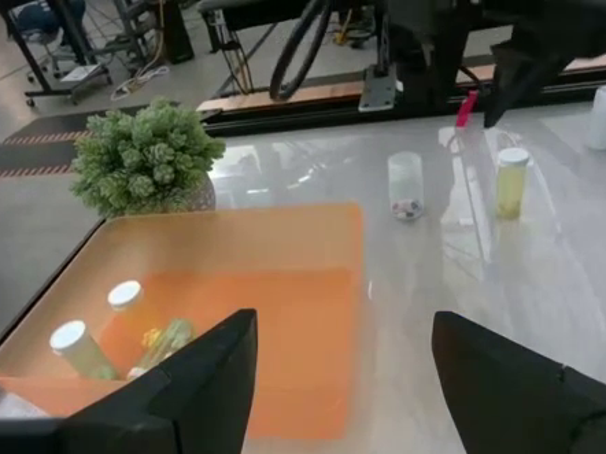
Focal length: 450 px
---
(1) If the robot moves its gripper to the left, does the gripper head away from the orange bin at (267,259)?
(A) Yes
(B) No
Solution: B
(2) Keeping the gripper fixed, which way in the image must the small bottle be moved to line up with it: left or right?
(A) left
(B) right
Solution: B
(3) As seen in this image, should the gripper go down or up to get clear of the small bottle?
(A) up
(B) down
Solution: A
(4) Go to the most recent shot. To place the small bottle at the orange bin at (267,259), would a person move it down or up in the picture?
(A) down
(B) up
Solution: B
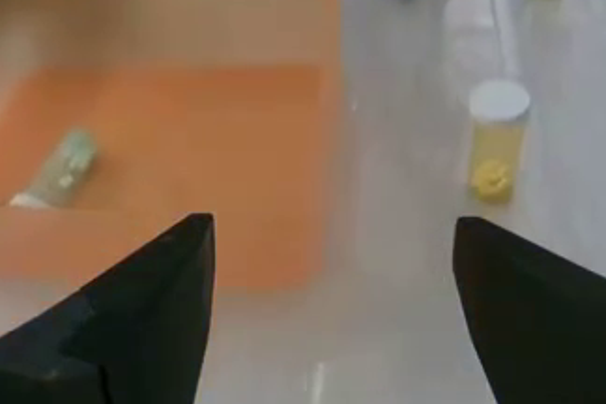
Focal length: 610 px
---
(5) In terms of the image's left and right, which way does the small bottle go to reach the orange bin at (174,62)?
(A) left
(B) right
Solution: A
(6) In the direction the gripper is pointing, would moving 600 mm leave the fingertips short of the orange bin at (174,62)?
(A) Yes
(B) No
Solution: B
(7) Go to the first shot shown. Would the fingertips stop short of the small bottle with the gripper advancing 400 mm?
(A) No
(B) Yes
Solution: A
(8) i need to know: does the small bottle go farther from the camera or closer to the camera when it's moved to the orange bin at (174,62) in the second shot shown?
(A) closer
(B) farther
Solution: B
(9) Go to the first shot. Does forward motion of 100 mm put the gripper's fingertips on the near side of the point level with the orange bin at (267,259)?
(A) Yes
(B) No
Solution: A
